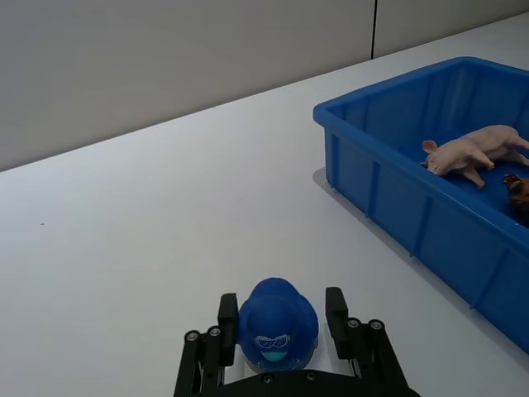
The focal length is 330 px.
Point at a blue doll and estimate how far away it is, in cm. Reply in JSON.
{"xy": [278, 320], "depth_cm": 15.1}
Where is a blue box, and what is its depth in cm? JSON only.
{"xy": [455, 225], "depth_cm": 17.5}
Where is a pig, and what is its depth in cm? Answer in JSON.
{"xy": [474, 150], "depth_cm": 25.0}
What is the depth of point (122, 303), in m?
0.21
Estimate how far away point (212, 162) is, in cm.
33.5
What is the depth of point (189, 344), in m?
0.15
